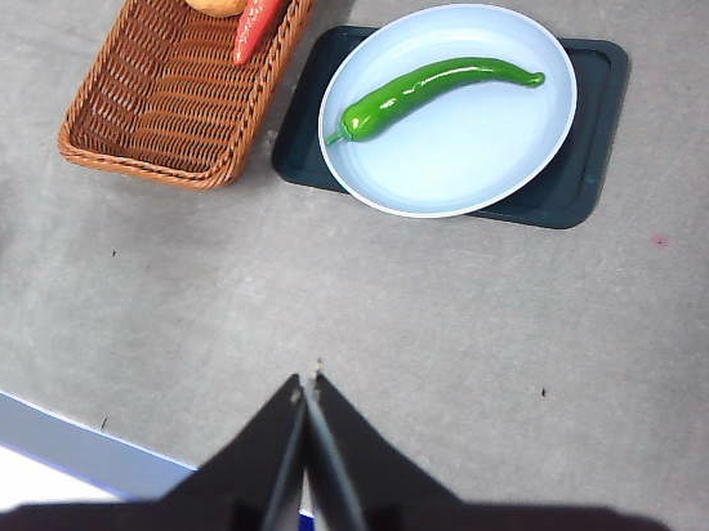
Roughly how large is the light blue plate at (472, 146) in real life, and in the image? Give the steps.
Physical size ≈ 19.5 cm
Edge pixels: (330, 169), (565, 51)
Size in the image = sqrt((565 - 330)^2 + (169 - 51)^2) = 263 px
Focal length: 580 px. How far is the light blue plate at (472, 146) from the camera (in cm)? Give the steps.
Depth = focal length * physical size / size in the image = 580 * 19.5 / 263 = 43.0 cm
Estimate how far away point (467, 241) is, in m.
0.444
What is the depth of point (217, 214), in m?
0.525
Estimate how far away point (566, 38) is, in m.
0.474
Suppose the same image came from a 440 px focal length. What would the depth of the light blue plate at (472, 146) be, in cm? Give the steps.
Depth = focal length * physical size / size in the image = 440 * 19.5 / 263 = 32.6 cm
